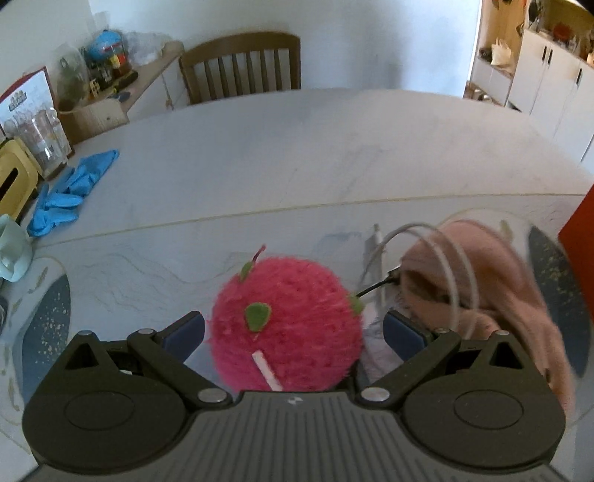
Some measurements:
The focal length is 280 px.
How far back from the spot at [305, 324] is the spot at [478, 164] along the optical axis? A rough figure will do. about 18 centimeters
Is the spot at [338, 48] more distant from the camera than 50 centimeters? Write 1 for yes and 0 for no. 1
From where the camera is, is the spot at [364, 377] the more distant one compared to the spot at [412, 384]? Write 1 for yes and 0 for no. 1
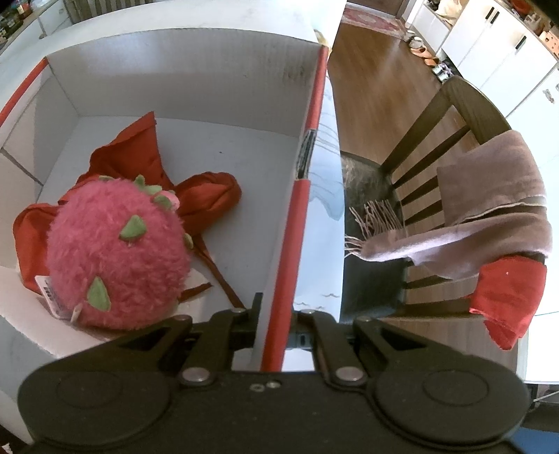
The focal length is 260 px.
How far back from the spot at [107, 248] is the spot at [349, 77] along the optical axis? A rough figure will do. about 127 centimeters
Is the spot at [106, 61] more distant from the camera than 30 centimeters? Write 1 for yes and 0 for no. 0
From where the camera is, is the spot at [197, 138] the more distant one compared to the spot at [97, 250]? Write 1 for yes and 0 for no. 1
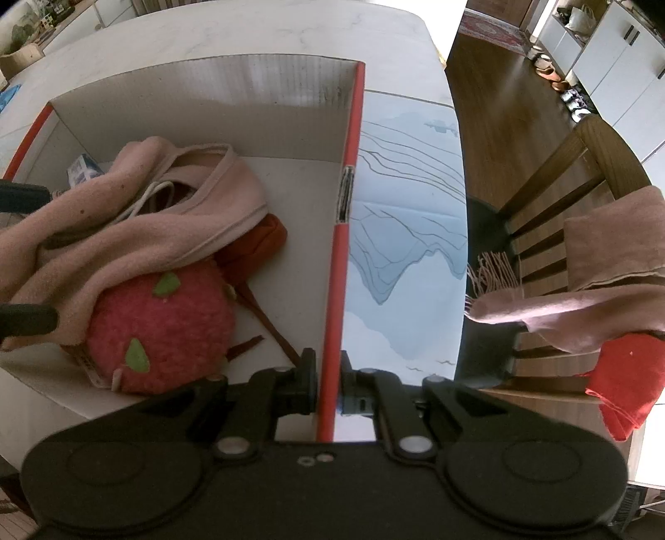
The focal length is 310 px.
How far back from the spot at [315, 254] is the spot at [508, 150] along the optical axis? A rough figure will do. about 97 centimeters
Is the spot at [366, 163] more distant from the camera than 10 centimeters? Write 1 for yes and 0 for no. 1
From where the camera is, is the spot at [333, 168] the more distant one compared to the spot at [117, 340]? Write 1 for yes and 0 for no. 1
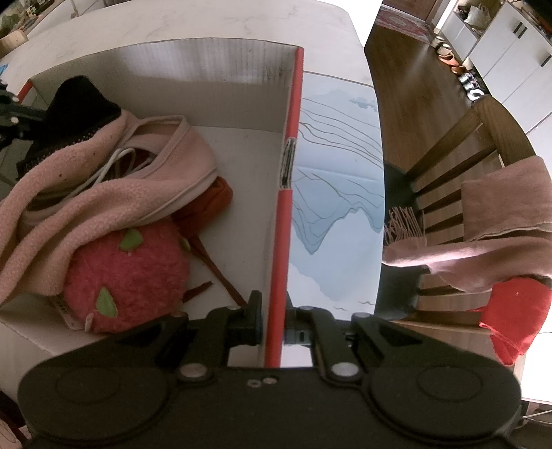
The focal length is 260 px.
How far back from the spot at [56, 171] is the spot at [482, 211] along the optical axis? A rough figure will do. about 25 centimeters
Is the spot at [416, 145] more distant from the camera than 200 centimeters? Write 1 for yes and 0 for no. 0
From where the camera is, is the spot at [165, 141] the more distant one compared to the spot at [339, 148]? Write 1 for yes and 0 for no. 0
